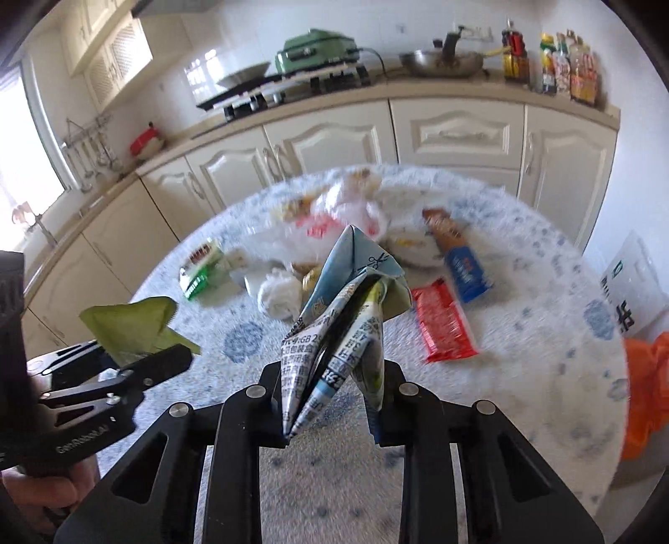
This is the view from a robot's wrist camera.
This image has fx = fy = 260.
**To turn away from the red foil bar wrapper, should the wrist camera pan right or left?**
Left

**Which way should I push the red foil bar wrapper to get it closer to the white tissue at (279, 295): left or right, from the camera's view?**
Left

